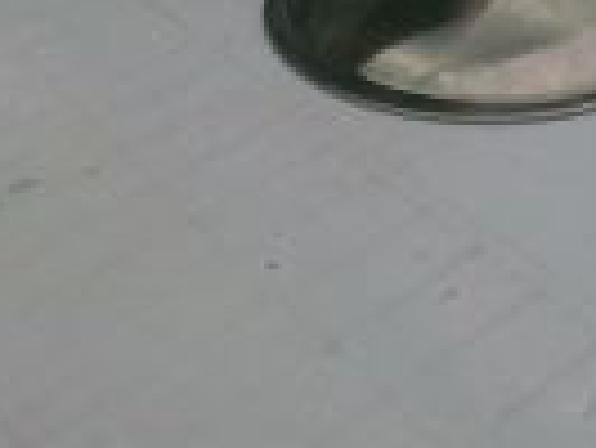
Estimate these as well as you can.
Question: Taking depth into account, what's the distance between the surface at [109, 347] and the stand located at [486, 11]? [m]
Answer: 0.166 metres

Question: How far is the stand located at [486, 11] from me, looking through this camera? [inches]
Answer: 12.4 inches

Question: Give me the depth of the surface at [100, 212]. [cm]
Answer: 26.5 centimetres

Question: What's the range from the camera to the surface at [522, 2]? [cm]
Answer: 31.7 centimetres

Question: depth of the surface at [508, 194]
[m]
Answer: 0.262 metres

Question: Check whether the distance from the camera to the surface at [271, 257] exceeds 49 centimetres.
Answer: nope

